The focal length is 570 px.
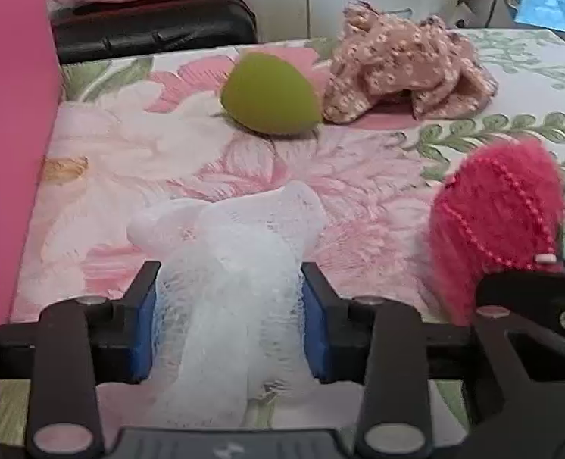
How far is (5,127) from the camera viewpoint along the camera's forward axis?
21.3 centimetres

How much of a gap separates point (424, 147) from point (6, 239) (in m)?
0.205

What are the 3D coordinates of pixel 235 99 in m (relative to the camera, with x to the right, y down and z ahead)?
(-0.024, -0.066, 0.283)

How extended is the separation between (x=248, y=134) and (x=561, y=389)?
24.5cm

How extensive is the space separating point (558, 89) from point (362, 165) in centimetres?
16.7

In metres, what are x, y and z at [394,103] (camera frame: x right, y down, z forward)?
(0.066, -0.072, 0.320)

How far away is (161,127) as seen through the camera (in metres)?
0.304

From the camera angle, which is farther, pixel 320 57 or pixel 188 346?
pixel 320 57

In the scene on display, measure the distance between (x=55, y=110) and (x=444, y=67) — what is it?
225mm

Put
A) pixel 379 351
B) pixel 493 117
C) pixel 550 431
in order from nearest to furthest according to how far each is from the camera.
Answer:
pixel 550 431, pixel 379 351, pixel 493 117

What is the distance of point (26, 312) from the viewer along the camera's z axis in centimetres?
20.2

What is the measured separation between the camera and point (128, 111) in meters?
0.316

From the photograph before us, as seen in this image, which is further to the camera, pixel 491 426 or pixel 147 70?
pixel 147 70

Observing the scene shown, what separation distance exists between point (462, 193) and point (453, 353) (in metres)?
0.087

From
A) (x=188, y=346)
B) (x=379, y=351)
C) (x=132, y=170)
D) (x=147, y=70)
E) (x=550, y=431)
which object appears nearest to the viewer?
(x=550, y=431)

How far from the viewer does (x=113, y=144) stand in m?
0.292

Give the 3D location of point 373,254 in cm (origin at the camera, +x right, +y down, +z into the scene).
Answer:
(3.7, 1.0, 22.8)

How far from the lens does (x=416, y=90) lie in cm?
29.6

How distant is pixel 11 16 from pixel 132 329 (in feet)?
0.640

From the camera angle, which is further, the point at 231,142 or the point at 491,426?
the point at 231,142

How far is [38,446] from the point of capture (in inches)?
2.40

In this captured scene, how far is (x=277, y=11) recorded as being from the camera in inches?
40.47

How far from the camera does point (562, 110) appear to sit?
314mm
